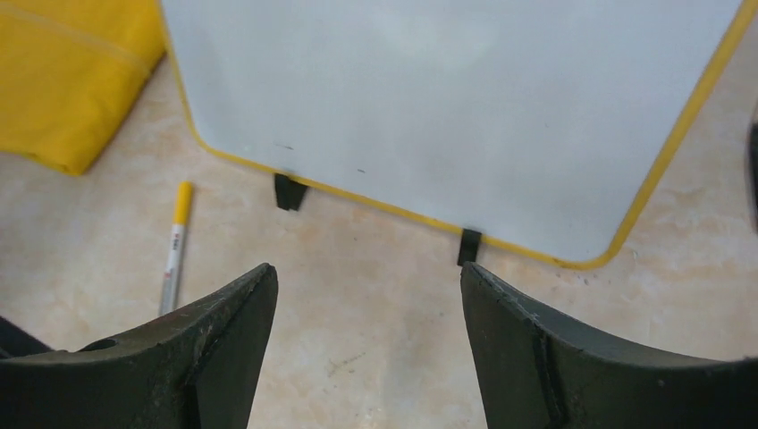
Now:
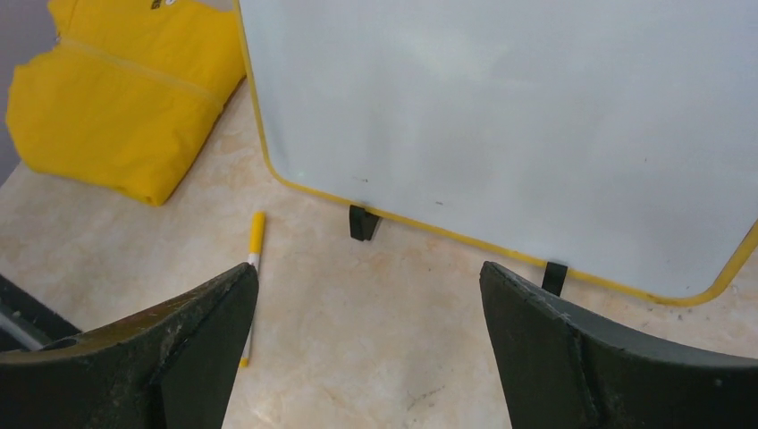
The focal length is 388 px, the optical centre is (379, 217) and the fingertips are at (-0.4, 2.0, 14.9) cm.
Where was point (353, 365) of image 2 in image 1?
[277, 334]
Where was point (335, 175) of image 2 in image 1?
[262, 144]
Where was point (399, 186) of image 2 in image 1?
[324, 155]
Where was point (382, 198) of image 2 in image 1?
[308, 167]
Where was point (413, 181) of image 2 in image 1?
[336, 148]
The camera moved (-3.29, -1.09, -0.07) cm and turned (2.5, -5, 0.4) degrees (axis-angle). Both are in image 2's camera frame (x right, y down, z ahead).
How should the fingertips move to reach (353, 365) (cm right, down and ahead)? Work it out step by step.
In image 1: (277, 334)
Lens distortion: small
Without the rotation = (277, 334) rotated by (-2.5, 5, -0.4) degrees = (312, 351)
Shift in x = 312 - 353 = -41 px
Pixels from centre = 312 - 379 = -67 px
Depth = (focal length * move right - pixels from centre * move ahead) / shift = (388 * (-3.29) - (-67) * (-0.07)) / (-41) = (-1276.52 - 4.69) / (-41) = -1281.21 / (-41) = 31.2 cm
Right of the camera = (x - centre x) * depth / focal length = (353 - 379) * 31.2 / 388 = -2.1 cm
Down from the camera = (y - centre y) * depth / focal length = (365 - 217) * 31.2 / 388 = 11.9 cm
Offset = (right, down, depth) - fingertips = (-2.1, 11.9, 31.2) - (-0.4, 2.0, 14.9) = (-1.7, 9.9, 16.3) cm
Would closing now pinch that exact spot? no
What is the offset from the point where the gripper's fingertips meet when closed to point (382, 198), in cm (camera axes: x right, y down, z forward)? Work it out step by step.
In image 1: (308, 167)
Lens distortion: small
Without the rotation = (308, 167) rotated by (-2.5, 5, -0.4) degrees = (342, 185)
Shift in x = 342 - 382 = -40 px
Pixels from centre = 342 - 379 = -37 px
Depth = (focal length * move right - pixels from centre * move ahead) / shift = (388 * (-3.29) - (-37) * (-0.07)) / (-40) = (-1276.52 - 2.59) / (-40) = -1279.11 / (-40) = 32.0 cm
Right of the camera = (x - centre x) * depth / focal length = (382 - 379) * 32.0 / 388 = 0.2 cm
Down from the camera = (y - centre y) * depth / focal length = (198 - 217) * 32.0 / 388 = -1.6 cm
Offset = (right, down, depth) - fingertips = (0.2, -1.6, 32.0) - (-0.4, 2.0, 14.9) = (0.6, -3.6, 17.1) cm
Would closing now pinch that exact spot? no
